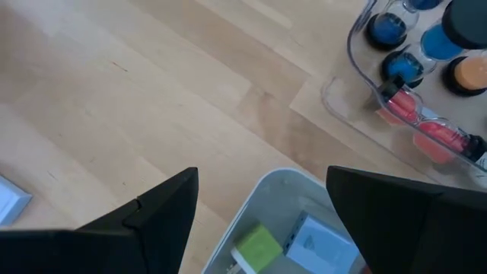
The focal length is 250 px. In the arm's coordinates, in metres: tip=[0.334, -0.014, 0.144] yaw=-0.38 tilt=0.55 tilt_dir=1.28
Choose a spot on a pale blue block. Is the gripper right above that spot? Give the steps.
Pale blue block: pixel (16, 198)
Going straight down, the gripper lands at: (261, 180)
Error right in the image ≈ -0.251 m
Error up in the image ≈ -0.018 m
Image right, in the arm's axes = (cos(yaw), sin(yaw)) = (cos(-0.38), sin(-0.38)) = (0.929, -0.371)
Image up, in the arm's axes = (-sin(yaw), cos(yaw)) = (0.371, 0.929)
Move = error right × image right + error up × image up = -0.251 × (0.929, -0.371) + (-0.018) × (0.371, 0.929) = (-0.240, 0.076) m
Target = tip + move = (0.334, -0.014) + (-0.240, 0.076) = (0.094, 0.062) m
Distance to move = √((-0.240)² + 0.076²) = 0.252 m
Lined up (within 0.02 m)? 0.252 ≥ 0.02, so no
